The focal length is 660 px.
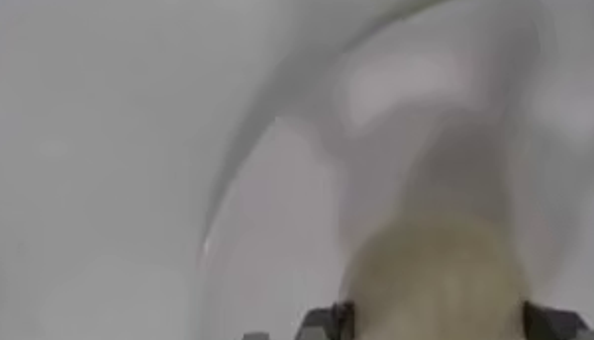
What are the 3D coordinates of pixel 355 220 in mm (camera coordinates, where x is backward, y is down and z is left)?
(-289, 22, -26)

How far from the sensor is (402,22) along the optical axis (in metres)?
0.27

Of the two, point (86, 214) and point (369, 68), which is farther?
point (86, 214)

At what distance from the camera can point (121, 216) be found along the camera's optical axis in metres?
0.31

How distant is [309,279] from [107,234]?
93 millimetres

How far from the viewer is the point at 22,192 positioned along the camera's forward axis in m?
0.32

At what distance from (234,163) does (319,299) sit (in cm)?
7.1

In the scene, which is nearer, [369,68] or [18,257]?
[369,68]

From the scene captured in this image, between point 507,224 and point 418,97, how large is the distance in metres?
0.07

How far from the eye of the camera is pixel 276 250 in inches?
11.41

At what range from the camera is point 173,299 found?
1.014 ft

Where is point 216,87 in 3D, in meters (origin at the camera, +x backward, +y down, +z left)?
(-0.299, -0.036, 0.034)

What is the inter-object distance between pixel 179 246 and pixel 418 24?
0.14 m

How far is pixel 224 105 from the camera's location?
0.982 ft

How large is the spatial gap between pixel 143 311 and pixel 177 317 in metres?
0.01

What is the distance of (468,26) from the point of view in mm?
269

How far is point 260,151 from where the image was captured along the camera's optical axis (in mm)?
280

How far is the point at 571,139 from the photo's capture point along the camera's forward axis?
27.2 cm

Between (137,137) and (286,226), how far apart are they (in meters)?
0.08

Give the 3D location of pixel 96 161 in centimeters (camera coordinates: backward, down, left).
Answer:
(-31.0, -0.4, 8.7)
